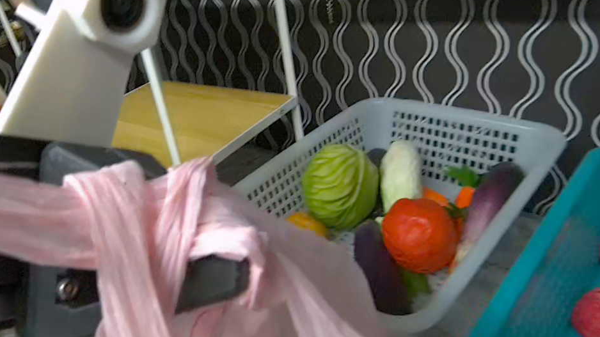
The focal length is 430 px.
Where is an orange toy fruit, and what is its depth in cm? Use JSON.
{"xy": [419, 229], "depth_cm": 43.0}
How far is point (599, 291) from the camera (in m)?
0.361
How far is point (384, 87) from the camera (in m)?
0.636
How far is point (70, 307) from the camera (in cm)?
14.0
